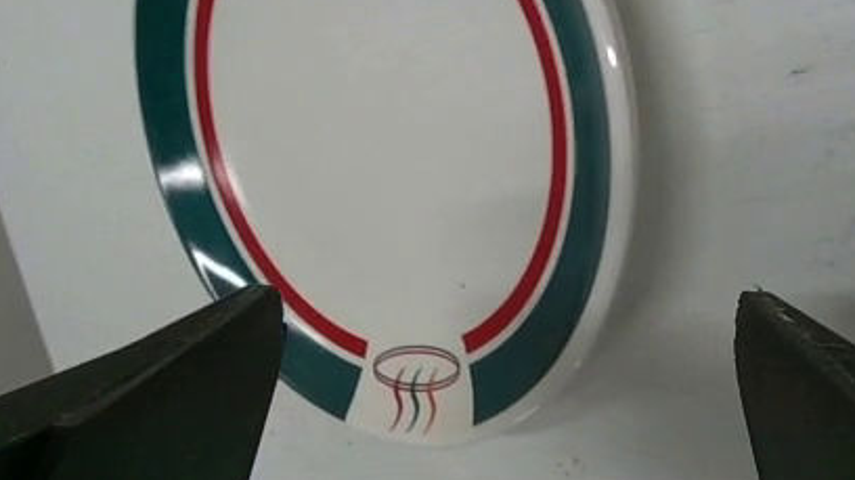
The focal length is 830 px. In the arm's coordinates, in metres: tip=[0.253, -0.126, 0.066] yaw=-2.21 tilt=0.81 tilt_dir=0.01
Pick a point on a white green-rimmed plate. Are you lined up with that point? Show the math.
White green-rimmed plate: at (388, 91)
Going straight down, the gripper lands at: (600, 255)
Gap right in the picture ~ -0.075 m
Gap up in the picture ~ 0.029 m
Picture right, in the arm's axes = (cos(yaw), sin(yaw)) = (cos(-2.21), sin(-2.21)) = (-0.597, -0.803)
Picture up, in the arm's axes = (-sin(yaw), cos(yaw)) = (0.803, -0.597)
Move = gap right * picture right + gap up * picture up = -0.075 * (-0.597, -0.803) + 0.029 * (0.803, -0.597) = (0.068, 0.043) m
Target = tip + move = (0.253, -0.126) + (0.068, 0.043) = (0.321, -0.083) m
Distance to move = sqrt(0.068**2 + 0.043**2) = 0.080 m
Lined up (within 0.02 m)? 0.080 >= 0.02, so no
